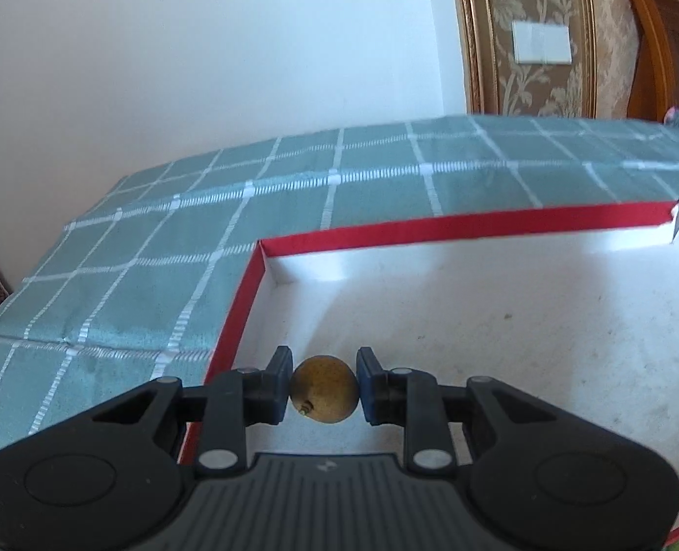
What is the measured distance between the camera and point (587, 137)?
0.37 m

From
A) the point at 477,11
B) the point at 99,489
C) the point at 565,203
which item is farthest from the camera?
the point at 477,11

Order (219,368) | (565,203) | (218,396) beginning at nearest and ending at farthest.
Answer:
(218,396) < (219,368) < (565,203)

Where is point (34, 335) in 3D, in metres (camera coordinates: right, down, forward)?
(-0.270, 0.056, 0.238)

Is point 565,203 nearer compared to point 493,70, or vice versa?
point 565,203

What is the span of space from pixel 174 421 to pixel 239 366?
0.09 m

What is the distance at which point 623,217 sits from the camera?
19.5cm

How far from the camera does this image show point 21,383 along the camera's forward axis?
19.5cm

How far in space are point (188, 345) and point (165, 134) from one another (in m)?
0.60

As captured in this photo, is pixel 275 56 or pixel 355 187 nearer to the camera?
pixel 355 187

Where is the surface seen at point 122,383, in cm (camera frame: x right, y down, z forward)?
(-13.4, 6.9, 19.2)

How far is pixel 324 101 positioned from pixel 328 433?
66.9 centimetres

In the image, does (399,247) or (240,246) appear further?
(240,246)

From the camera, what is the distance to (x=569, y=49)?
1.943ft

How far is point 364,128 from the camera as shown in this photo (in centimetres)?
47.2

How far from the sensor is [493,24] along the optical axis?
0.55 m

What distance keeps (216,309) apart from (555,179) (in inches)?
12.64

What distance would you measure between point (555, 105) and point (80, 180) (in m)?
1.09

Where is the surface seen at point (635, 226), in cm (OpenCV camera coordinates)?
(21.2, -3.3, 19.5)

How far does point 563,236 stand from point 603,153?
0.25m

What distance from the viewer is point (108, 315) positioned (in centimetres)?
24.4

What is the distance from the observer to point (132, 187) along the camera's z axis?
1.548 ft

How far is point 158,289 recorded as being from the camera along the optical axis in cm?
26.2
